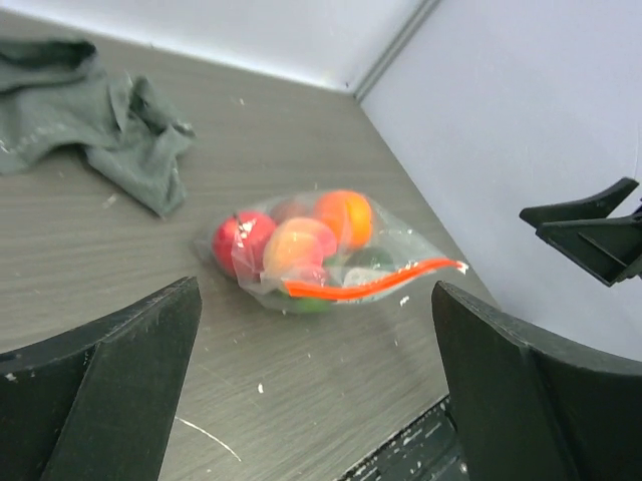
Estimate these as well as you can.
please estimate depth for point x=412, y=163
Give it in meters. 0.982
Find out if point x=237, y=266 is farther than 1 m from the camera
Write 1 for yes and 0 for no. 0
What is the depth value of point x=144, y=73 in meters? 0.607
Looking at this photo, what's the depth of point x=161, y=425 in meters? 0.111
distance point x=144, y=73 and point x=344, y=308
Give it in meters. 0.473
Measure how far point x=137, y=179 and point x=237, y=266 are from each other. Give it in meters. 0.152
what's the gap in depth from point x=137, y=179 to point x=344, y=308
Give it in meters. 0.115
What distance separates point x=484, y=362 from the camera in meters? 0.102
